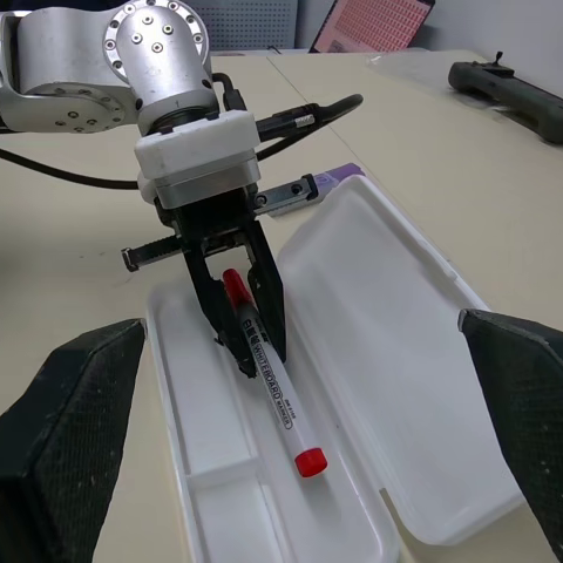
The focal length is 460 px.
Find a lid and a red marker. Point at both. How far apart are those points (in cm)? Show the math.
Lid: pixel (374, 298), depth: about 25.2 cm
Red marker: pixel (302, 442), depth: about 22.4 cm
Difference in the image plane: about 8.1 cm
Depth difference = 25.2 - 22.4 = 2.8 cm
Distance = sqrt(difference in the image plane^2 + depth difference^2) = sqrt(8.1^2 + 2.8^2) = 8.6 cm
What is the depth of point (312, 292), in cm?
29.0
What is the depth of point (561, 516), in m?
0.069
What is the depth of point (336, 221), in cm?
29.4
